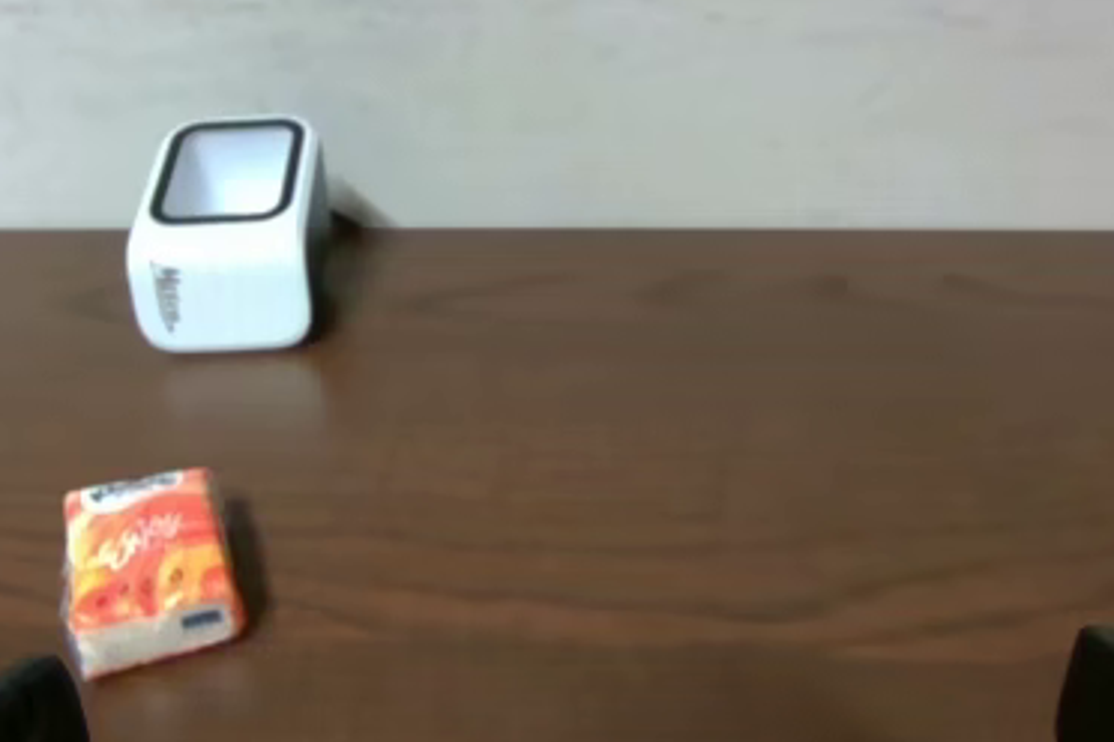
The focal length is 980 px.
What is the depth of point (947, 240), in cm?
57.8
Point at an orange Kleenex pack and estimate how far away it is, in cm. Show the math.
Pixel: (151, 608)
Edge pixels: (67, 588), (225, 553)
Span in pixels = √((225 − 67)² + (588 − 553)²) = 162 px
Actual span ≈ 5.0 cm
Distance = focal length × actual span / span in pixels = 980 × 5.0 / 162 = 30.2 cm
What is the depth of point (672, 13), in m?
0.537
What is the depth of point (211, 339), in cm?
48.6
